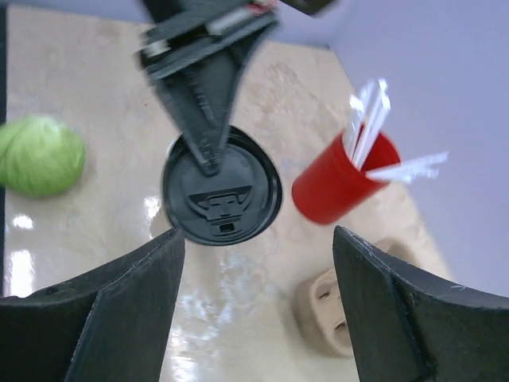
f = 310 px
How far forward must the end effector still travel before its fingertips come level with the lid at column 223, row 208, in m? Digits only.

0.062

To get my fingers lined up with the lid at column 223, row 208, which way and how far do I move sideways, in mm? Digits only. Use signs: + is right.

-27

